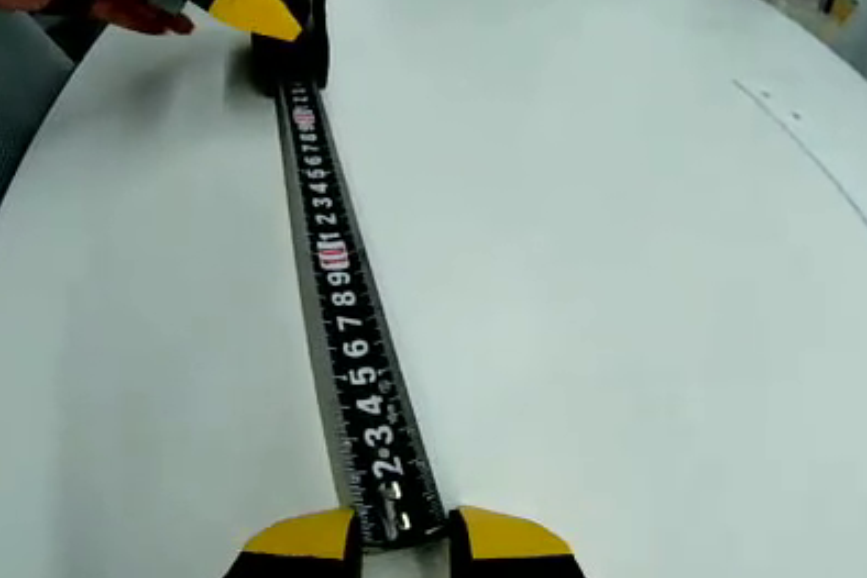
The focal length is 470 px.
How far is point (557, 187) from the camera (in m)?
0.209
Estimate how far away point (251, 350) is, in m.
0.158
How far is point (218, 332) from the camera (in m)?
0.162
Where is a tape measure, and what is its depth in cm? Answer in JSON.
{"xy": [381, 456], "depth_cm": 12.1}
